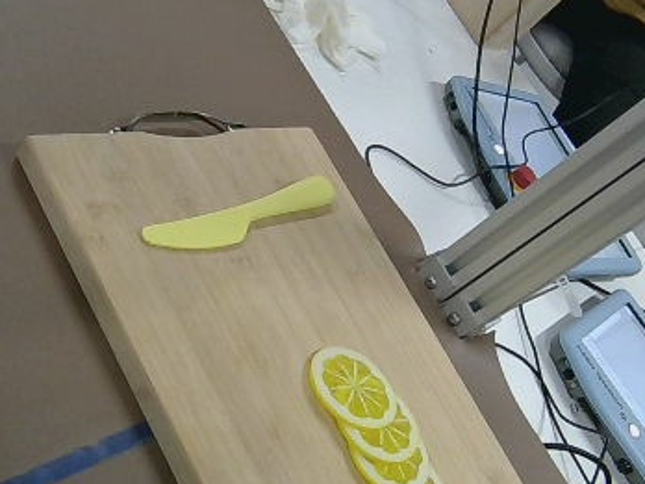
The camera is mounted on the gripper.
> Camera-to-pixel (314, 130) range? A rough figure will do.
Roughly 668mm.
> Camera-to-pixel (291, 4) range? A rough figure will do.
Roughly 944mm.
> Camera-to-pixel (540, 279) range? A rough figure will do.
Roughly 583mm.
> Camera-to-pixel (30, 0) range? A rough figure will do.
Roughly 552mm.
